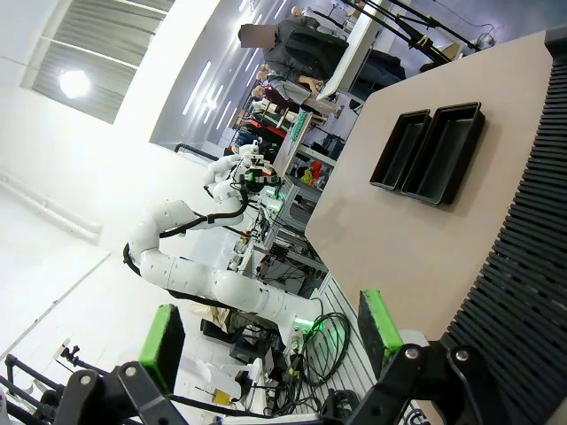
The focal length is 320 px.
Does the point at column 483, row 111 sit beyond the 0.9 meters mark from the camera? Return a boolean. False
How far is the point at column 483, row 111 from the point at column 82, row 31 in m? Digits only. 4.99
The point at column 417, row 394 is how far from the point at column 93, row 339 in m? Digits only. 3.08
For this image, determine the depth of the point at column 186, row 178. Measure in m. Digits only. 4.00
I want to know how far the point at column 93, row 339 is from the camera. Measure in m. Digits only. 2.40
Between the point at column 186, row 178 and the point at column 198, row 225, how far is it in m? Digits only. 3.13
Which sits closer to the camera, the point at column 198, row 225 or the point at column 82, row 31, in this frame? point at column 198, row 225
